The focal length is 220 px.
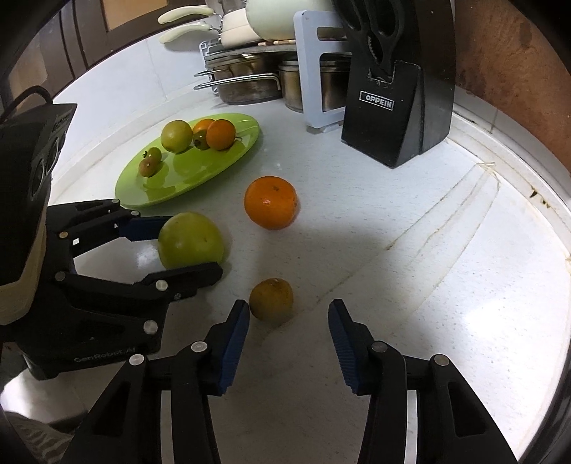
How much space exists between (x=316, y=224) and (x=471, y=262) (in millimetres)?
140

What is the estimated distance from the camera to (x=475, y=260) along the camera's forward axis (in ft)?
0.451

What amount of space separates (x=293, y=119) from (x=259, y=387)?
0.340m

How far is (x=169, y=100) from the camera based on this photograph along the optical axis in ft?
1.332

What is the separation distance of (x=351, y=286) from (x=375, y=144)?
16.0cm

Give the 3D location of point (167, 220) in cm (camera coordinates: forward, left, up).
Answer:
(14.1, 8.7, 1.8)

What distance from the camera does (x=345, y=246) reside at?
0.161 m

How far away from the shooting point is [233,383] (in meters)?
0.112

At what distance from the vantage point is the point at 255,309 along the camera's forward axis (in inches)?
4.80

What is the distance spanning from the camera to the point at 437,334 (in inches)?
4.45

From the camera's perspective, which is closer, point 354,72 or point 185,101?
point 354,72

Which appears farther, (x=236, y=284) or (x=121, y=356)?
(x=236, y=284)

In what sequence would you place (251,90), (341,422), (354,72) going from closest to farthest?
(341,422) → (354,72) → (251,90)

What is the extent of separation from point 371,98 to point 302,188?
0.403 feet

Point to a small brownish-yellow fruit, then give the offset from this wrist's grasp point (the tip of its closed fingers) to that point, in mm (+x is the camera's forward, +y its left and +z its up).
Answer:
(271, 299), offset (-10, 11, 6)

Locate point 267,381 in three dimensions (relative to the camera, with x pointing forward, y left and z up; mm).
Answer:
(112, 13, -81)

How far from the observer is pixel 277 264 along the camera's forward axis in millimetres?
158

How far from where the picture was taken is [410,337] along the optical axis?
11.6cm
